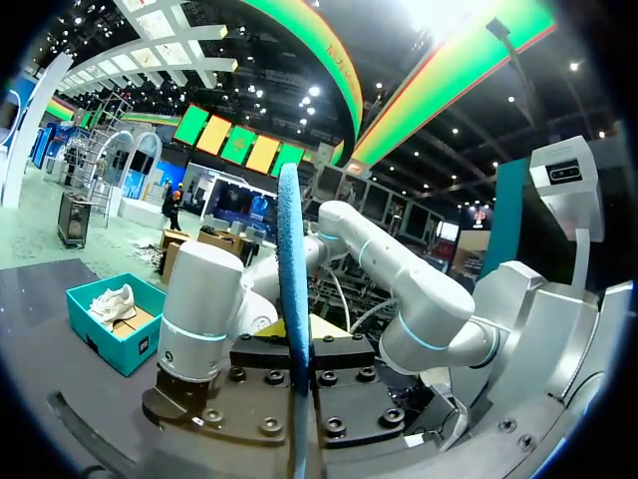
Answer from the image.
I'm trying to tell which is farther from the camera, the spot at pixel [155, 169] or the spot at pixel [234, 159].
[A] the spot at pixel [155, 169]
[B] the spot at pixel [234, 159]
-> B
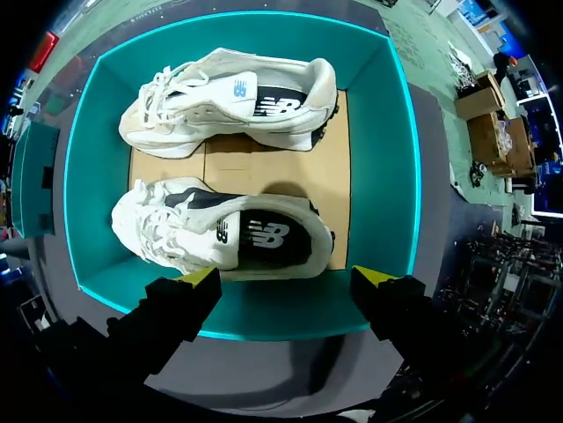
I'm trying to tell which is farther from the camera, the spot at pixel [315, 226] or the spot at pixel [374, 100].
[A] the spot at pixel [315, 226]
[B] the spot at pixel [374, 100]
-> B
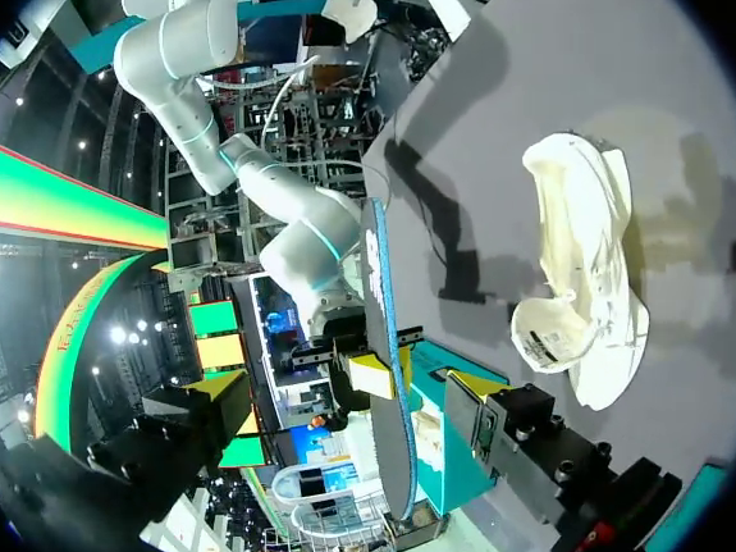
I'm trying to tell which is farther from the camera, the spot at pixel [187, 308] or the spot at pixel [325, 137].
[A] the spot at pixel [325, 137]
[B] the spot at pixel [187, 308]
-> B
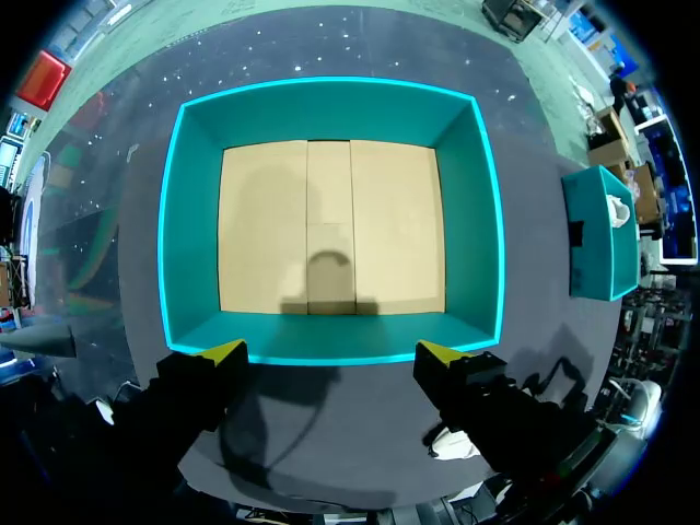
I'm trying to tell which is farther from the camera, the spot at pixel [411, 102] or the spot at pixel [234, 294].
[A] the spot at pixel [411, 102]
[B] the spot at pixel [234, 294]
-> B
